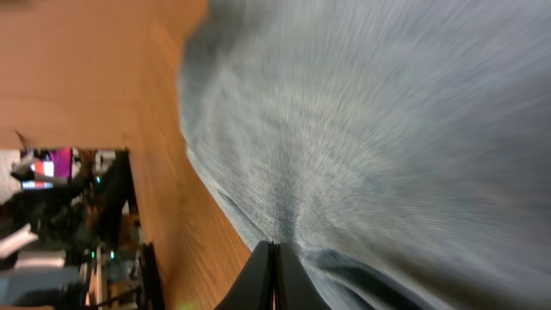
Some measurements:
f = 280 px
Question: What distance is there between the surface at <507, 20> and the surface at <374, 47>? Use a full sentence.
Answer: Going straight from the surface at <507, 20> to the surface at <374, 47> covers 2.4 inches.

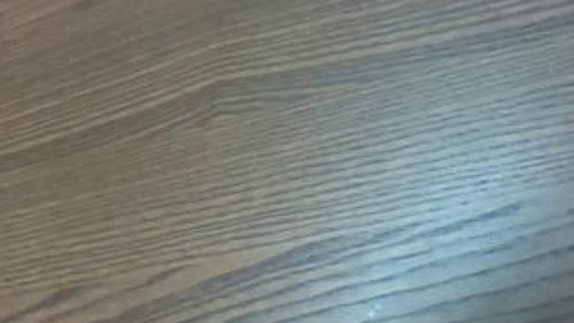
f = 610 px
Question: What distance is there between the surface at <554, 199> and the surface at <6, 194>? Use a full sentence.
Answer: Going straight from the surface at <554, 199> to the surface at <6, 194> covers 13.0 inches.

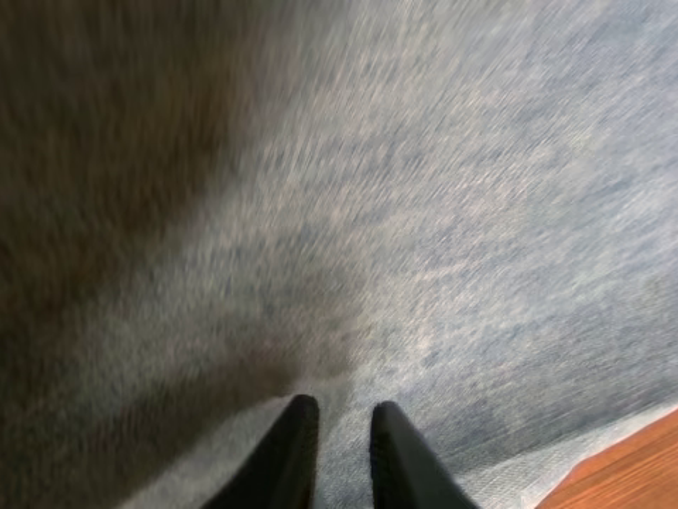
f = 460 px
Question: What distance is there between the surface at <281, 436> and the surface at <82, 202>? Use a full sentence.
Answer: Going straight from the surface at <281, 436> to the surface at <82, 202> covers 2.1 inches.

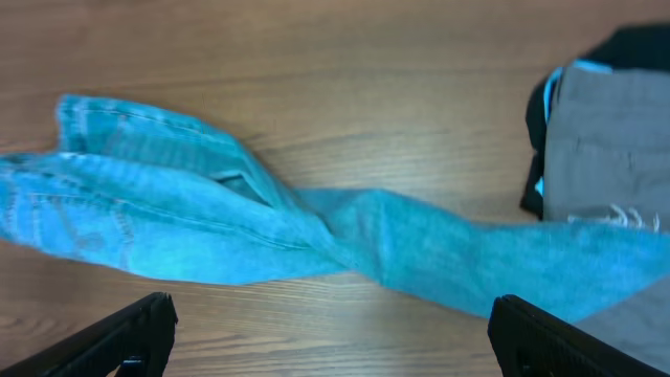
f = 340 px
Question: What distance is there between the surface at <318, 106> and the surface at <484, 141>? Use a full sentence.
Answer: Going straight from the surface at <318, 106> to the surface at <484, 141> covers 9.2 inches.

